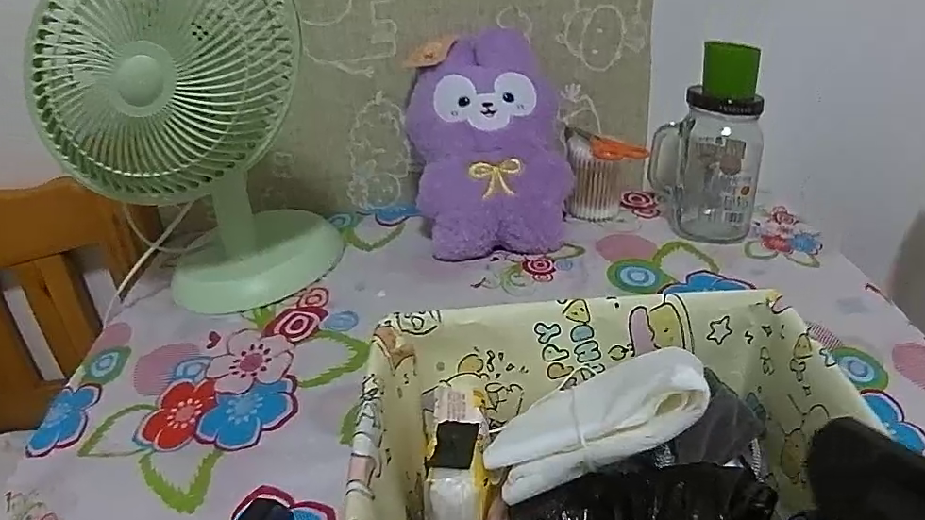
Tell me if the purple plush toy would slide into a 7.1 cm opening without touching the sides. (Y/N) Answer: N.
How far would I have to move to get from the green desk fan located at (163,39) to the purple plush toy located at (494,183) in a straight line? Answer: Close to 28.7 cm.
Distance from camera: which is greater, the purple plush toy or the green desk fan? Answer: I'd go with the purple plush toy.
